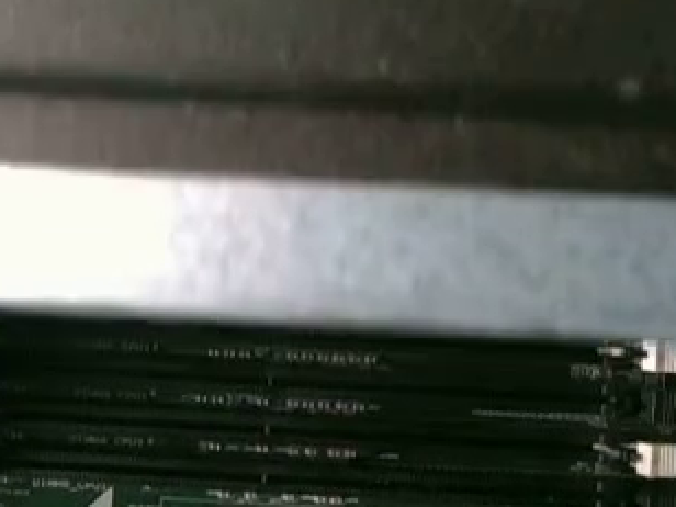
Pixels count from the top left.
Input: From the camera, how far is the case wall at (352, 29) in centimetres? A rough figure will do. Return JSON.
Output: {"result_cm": 4}
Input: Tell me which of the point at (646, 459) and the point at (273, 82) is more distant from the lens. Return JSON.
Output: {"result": "point at (646, 459)"}
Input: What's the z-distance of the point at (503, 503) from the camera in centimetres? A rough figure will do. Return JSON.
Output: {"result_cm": 18}
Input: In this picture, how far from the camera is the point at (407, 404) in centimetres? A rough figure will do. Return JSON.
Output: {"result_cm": 19}
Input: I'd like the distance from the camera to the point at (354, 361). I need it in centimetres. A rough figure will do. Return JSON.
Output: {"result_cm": 19}
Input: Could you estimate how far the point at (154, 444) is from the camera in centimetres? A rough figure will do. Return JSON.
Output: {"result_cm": 19}
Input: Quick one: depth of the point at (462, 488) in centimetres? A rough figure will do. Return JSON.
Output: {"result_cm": 18}
